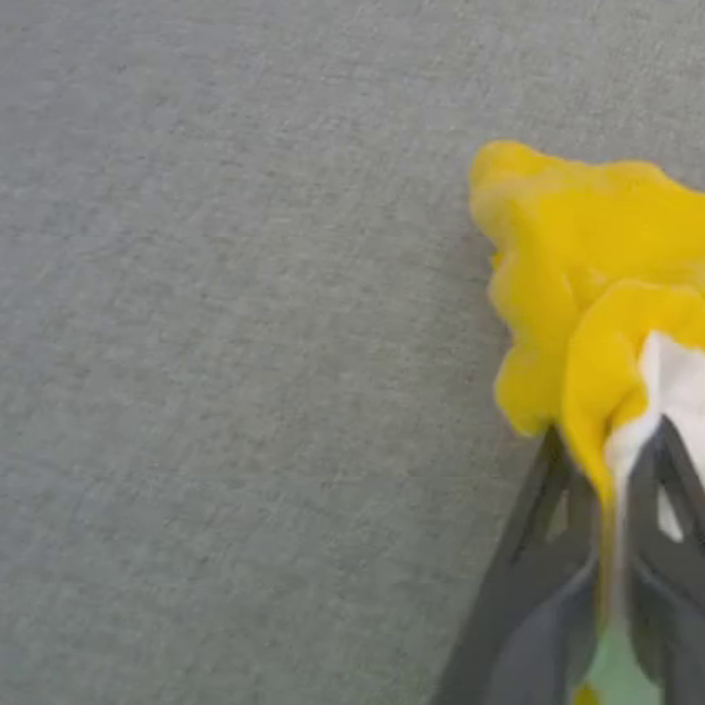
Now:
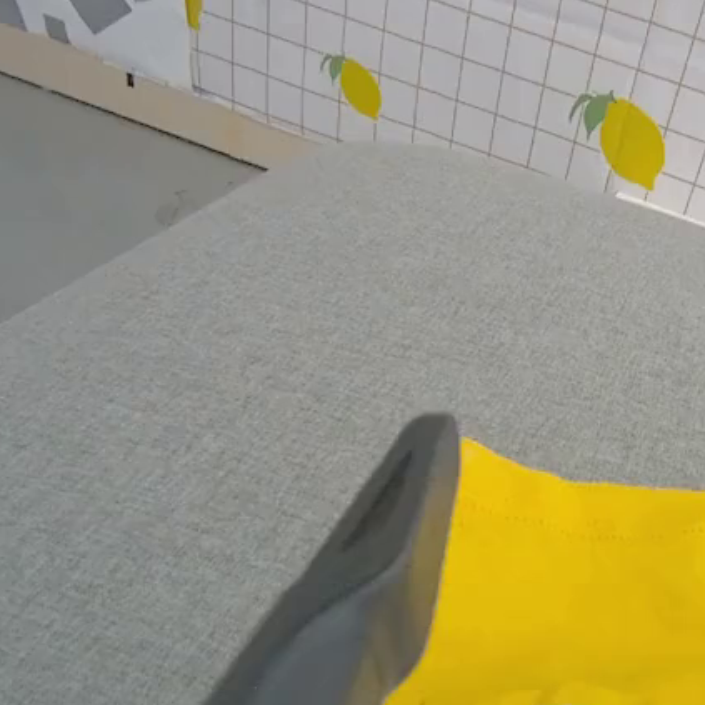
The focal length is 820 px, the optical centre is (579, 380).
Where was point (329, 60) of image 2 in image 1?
out of view
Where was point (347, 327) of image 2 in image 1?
[277, 42]
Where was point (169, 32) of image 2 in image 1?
out of view
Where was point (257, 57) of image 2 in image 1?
out of view
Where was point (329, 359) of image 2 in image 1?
[255, 90]
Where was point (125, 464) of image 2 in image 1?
[6, 260]
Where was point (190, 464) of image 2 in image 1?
[86, 252]
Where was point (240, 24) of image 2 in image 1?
out of view
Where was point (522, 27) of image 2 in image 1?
out of view
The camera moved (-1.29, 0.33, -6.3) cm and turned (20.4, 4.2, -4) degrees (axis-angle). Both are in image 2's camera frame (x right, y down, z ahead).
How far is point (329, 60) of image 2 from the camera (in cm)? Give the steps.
In image 1: out of view, so can't triangulate
Depth ≈ 99.8 cm
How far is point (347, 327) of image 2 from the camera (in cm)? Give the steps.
In image 1: (277, 42)
Lens distortion: small
Corrected for the turn = (277, 42) rotated by (-20.4, -4.2, 4) degrees = (247, 326)
Parallax in x = 247 − 347 = -100 px
Pixels from centre = 247 − 579 = -332 px
Depth = (focal length × move right − pixels from centre × move ahead) / parallax = (820 × (-1.29) − (-332) × (-6.3)) / (-100) = (-1057.8 − 2091.6) / (-100) = -3149.4 / (-100) = 31.5 cm
